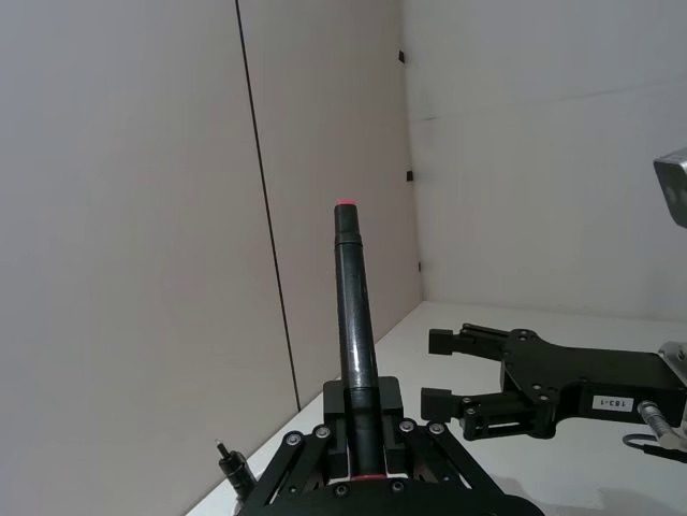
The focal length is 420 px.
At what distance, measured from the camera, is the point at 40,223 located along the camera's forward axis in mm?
276

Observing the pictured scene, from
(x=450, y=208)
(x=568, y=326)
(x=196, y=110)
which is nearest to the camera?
(x=196, y=110)

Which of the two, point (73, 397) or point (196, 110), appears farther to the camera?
point (196, 110)

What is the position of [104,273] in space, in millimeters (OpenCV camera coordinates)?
(-179, 16, 313)

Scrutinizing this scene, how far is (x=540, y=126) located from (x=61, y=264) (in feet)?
2.124

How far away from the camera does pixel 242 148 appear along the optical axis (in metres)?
0.425

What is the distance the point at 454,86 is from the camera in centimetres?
70.1

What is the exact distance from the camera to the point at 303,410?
1.700 ft

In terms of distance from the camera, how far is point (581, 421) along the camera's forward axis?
462 millimetres

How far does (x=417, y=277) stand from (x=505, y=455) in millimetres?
433

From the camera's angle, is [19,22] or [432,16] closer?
[19,22]

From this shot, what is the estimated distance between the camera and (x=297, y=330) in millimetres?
512

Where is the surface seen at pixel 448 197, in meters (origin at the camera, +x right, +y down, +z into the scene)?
(0.185, -0.098, 0.761)

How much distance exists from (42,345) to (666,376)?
1.286ft

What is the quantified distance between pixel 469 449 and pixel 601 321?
15.10 inches

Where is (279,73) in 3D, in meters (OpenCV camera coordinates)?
(-0.073, -0.197, 0.467)

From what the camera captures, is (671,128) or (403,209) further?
(403,209)

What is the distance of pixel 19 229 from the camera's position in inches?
10.47

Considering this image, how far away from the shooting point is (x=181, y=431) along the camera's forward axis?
1.226 ft

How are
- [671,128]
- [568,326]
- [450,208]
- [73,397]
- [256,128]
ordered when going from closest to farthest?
1. [73,397]
2. [256,128]
3. [671,128]
4. [568,326]
5. [450,208]

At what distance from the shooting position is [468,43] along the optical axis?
2.205ft

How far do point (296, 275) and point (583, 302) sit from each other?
488 millimetres

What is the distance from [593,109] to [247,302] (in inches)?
21.86
